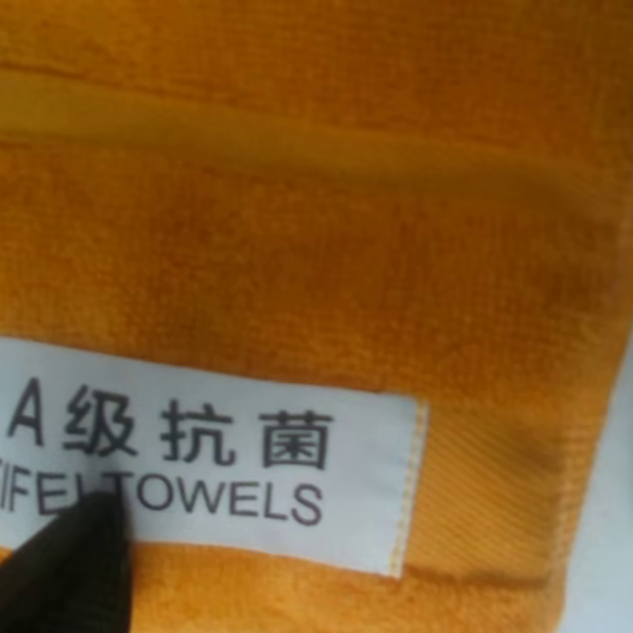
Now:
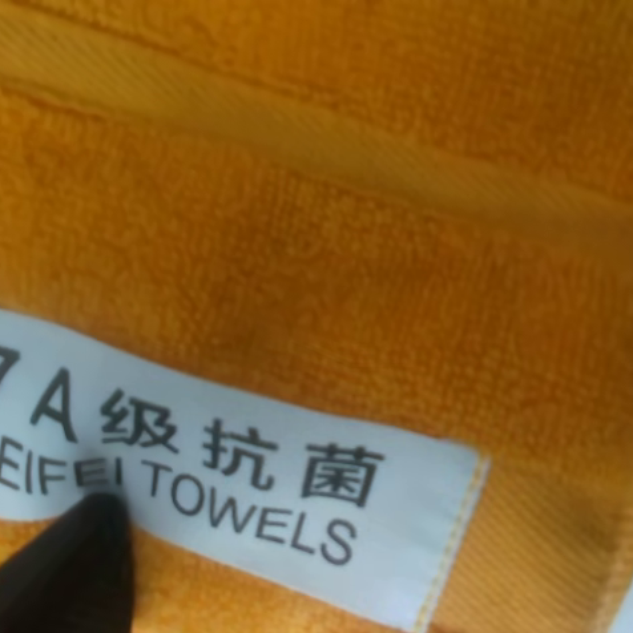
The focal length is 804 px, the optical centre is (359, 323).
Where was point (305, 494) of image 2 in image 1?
[267, 463]
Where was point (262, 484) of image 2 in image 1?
[225, 460]
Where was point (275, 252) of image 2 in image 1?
[202, 243]
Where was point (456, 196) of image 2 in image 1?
[359, 167]
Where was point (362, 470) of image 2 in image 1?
[315, 433]
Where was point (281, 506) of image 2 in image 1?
[247, 478]
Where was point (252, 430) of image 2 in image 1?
[206, 406]
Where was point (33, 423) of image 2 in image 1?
[10, 435]
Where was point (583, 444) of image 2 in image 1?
[509, 376]
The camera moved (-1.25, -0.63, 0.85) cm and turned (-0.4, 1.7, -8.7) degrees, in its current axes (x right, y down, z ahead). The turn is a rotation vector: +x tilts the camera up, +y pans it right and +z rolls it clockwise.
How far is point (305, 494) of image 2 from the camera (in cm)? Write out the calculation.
Match in image 1: (267, 463)
Lens distortion: small
With the camera's turn undone = (267, 463) rotated by (0.4, -1.7, 8.7) degrees = (223, 440)
Parallax in x = 223 - 305 = -82 px
Pixels from centre = 223 - 359 = -136 px
Depth = (focal length * move right - pixels from centre * move ahead) / parallax = (804 * (-1.25) - (-136) * 0.85) / (-82) = (-1005 - (-115.6)) / (-82) = -889.4 / (-82) = 10.8 cm
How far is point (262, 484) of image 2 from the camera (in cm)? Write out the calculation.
Match in image 1: (225, 460)
Lens distortion: small
With the camera's turn undone = (225, 460) rotated by (0.4, -1.7, 8.7) degrees = (182, 431)
Parallax in x = 182 - 262 = -80 px
Pixels from centre = 182 - 359 = -177 px
Depth = (focal length * move right - pixels from centre * move ahead) / parallax = (804 * (-1.25) - (-177) * 0.85) / (-80) = (-1005 - (-150.45)) / (-80) = -854.55 / (-80) = 10.7 cm
